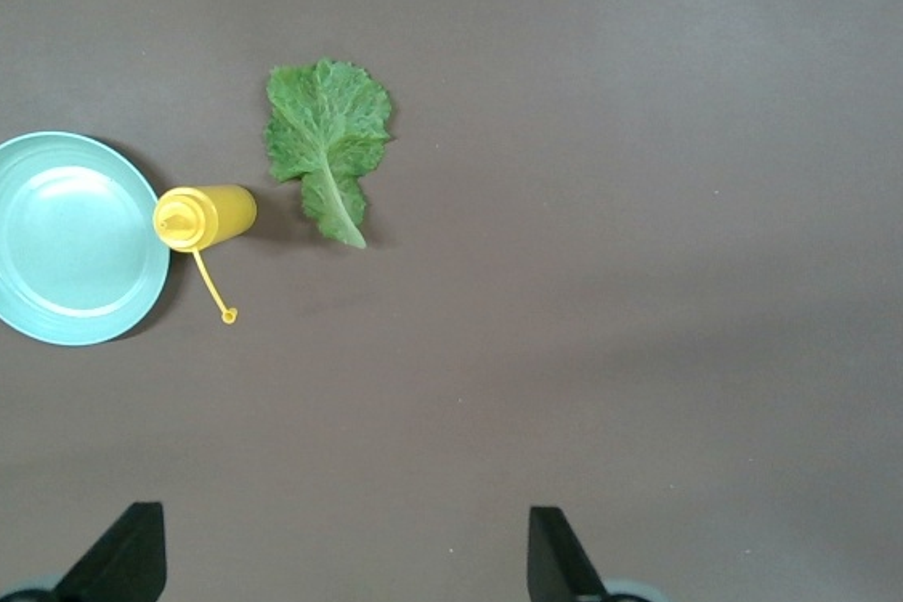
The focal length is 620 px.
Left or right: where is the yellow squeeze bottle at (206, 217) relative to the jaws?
It's left for the yellow squeeze bottle at (206, 217).
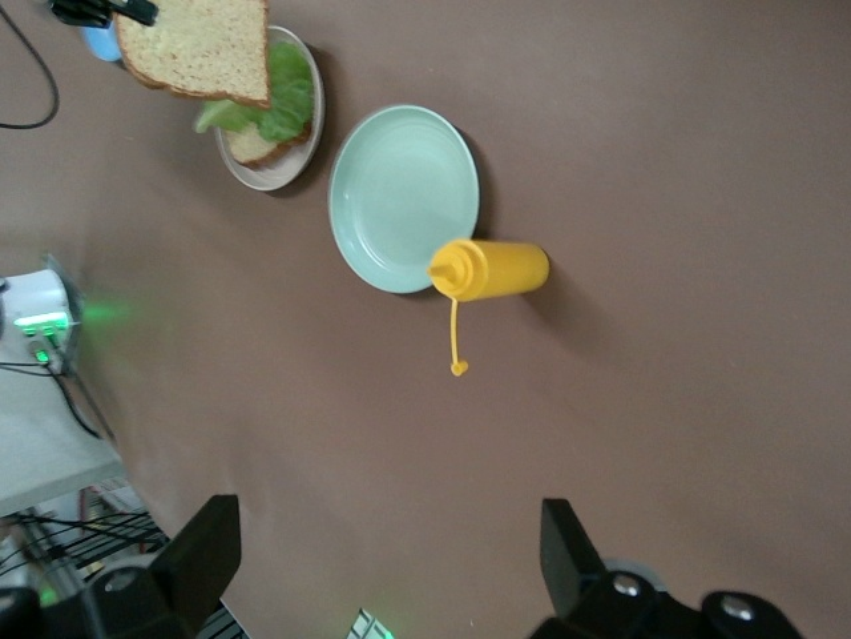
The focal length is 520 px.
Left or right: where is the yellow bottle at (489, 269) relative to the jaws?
It's right for the yellow bottle at (489, 269).
